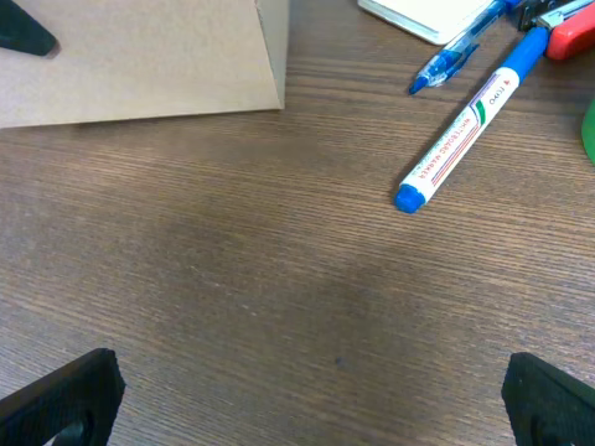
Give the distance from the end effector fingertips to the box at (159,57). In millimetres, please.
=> About 187 mm
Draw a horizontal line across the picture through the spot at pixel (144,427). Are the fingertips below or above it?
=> Above
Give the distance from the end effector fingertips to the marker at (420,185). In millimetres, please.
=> About 125 mm
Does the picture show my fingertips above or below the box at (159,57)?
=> Below
